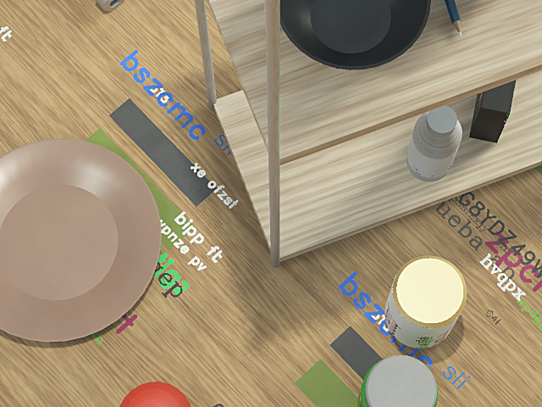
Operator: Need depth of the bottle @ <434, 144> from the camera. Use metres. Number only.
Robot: 1.38
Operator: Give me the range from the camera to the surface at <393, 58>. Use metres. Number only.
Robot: 1.12
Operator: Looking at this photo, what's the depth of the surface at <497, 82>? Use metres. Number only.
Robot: 1.17
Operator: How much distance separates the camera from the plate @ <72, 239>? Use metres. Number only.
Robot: 1.47
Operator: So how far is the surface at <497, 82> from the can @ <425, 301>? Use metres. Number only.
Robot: 0.26
